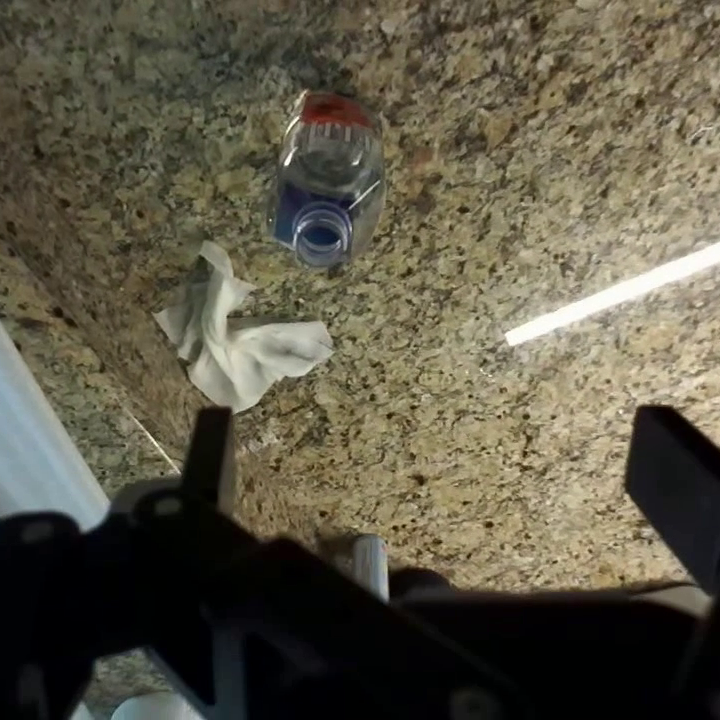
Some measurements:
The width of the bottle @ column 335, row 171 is 7.0 centimetres.
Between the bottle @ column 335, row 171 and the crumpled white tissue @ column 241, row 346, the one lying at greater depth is the crumpled white tissue.
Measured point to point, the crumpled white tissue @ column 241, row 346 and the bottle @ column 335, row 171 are 20.7 centimetres apart.
